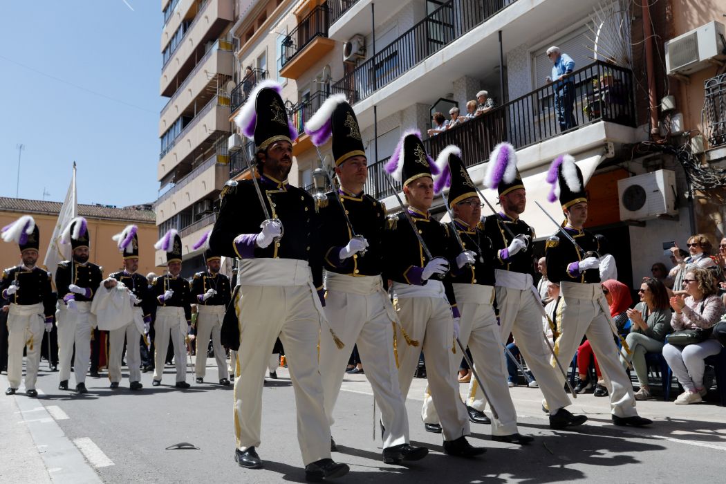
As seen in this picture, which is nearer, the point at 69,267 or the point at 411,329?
the point at 411,329

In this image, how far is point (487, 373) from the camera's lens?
18.4 feet

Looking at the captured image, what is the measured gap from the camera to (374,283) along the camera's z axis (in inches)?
200

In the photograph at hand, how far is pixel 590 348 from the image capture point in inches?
370

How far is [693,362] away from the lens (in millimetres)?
7715

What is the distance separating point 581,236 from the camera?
6816 mm

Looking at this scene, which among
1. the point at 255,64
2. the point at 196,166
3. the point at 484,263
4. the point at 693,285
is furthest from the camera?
the point at 196,166

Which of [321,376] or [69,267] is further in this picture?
[69,267]

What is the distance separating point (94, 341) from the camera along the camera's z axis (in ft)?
49.9

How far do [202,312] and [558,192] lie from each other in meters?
7.03

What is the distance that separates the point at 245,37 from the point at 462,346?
99.4ft

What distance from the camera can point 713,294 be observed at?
7961mm

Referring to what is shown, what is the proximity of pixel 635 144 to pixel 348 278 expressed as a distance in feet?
30.0

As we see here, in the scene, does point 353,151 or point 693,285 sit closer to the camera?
point 353,151

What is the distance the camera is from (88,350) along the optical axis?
1060cm

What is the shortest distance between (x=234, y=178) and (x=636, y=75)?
20057mm

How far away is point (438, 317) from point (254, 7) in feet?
94.7

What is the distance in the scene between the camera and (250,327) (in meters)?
4.62

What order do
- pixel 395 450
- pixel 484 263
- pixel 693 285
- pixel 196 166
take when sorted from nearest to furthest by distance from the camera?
pixel 395 450 → pixel 484 263 → pixel 693 285 → pixel 196 166

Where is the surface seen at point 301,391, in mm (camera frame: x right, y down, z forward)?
(-411, 1006, 4465)

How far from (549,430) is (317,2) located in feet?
72.7

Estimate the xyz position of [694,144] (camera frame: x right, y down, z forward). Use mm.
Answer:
(5601, -1641, 11219)

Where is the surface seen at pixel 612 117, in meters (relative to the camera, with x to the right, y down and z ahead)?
(4.63, -2.30, 12.33)
